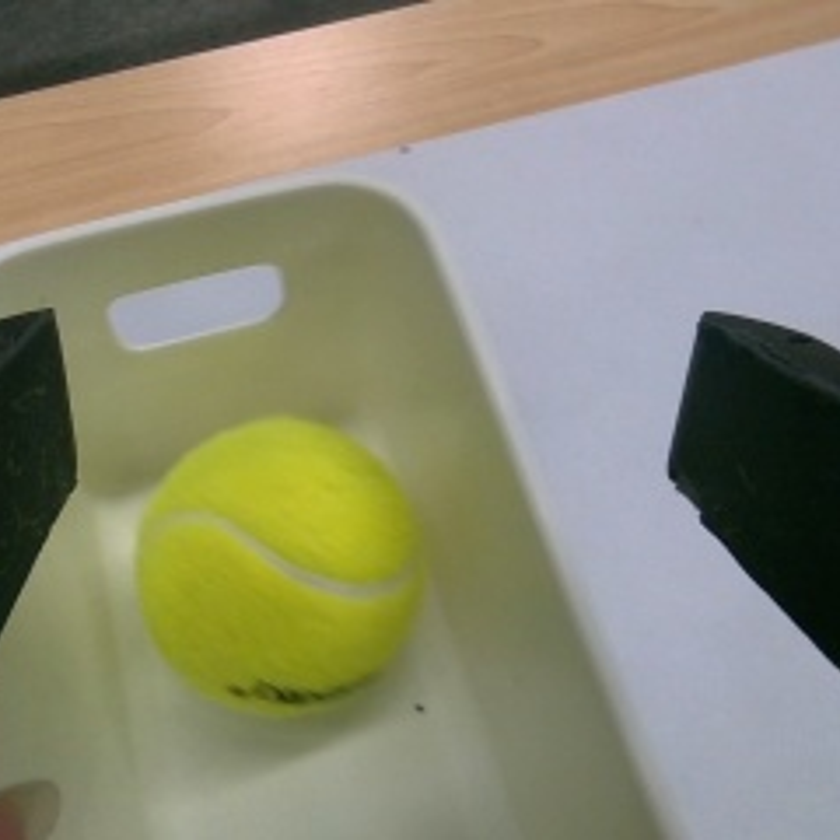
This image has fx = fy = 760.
The width of the tennis ball is 6.6 centimetres.
